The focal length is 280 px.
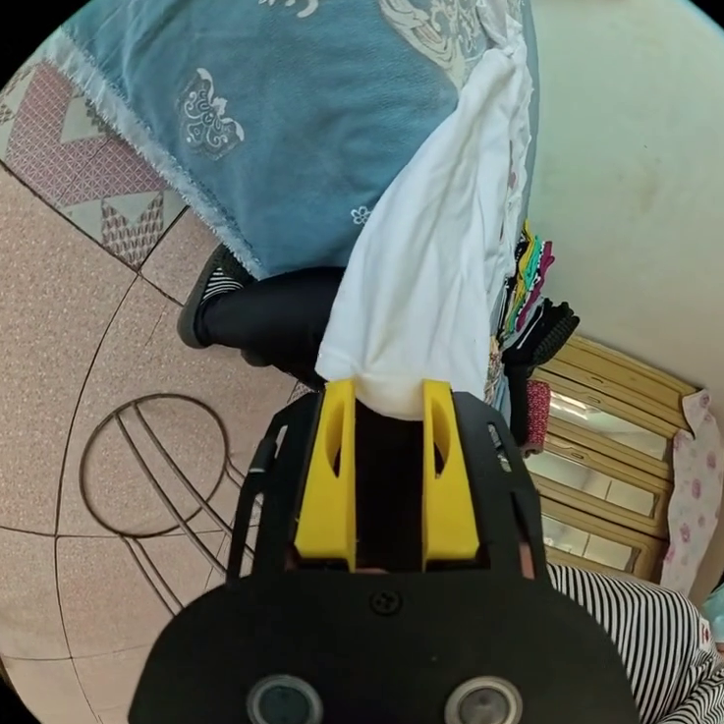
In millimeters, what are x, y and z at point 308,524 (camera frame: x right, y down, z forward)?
(-15, 42, 64)

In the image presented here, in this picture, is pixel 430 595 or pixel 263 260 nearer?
pixel 430 595

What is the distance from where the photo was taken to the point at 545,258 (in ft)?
3.475

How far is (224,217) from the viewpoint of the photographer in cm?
33.5

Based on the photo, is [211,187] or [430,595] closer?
[430,595]

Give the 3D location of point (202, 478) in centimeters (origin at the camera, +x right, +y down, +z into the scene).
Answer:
(-53.2, 36.6, 77.3)

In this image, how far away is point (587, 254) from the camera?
116.8 cm

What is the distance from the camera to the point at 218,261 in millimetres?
587

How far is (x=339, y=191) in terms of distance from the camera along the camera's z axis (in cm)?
23.6

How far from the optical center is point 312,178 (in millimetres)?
230

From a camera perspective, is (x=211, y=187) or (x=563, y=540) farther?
(x=563, y=540)

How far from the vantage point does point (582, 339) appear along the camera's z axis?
1727mm

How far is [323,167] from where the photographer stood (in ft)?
0.702

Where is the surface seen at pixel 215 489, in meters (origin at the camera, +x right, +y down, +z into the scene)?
(-0.524, 0.430, 0.828)

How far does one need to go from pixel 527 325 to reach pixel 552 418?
770 millimetres

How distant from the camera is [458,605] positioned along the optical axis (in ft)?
0.128

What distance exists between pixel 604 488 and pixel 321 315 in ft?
7.254

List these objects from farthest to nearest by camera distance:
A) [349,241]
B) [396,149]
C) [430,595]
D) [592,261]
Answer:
[592,261], [349,241], [396,149], [430,595]

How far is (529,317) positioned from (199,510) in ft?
5.773

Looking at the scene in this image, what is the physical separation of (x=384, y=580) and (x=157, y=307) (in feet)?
2.308

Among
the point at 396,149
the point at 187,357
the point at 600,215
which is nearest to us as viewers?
the point at 396,149

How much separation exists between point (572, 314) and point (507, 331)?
489mm
